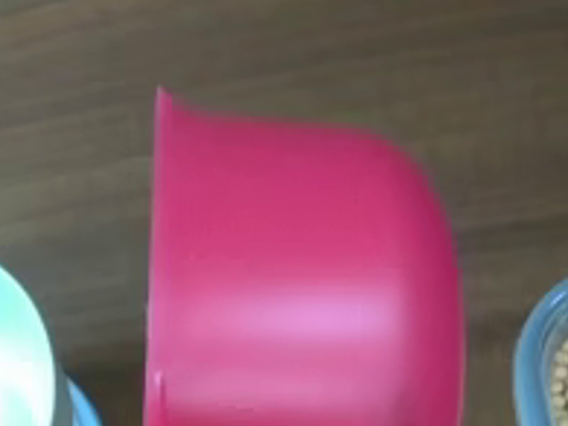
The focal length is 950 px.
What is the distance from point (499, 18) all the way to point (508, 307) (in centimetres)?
17.1

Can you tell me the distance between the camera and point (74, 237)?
0.52 meters

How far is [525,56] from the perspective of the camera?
1.711 ft

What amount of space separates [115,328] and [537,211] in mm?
216

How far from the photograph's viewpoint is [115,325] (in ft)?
1.59

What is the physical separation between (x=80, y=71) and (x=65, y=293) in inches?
5.99

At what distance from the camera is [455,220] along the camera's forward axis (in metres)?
0.48

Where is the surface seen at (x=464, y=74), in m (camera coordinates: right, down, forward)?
(0.092, -0.071, 0.524)

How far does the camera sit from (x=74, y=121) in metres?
0.56

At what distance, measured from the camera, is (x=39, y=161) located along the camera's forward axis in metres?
0.55

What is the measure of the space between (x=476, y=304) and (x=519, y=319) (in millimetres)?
21

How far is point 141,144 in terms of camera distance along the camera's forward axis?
54.4 cm

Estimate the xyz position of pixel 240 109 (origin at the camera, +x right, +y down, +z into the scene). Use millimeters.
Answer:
(-26, -57, 542)

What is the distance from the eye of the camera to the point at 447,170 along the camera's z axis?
1.624 feet

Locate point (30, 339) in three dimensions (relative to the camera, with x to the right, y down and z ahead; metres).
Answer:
(-0.108, 0.054, 0.391)

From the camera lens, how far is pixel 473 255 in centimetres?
46.8
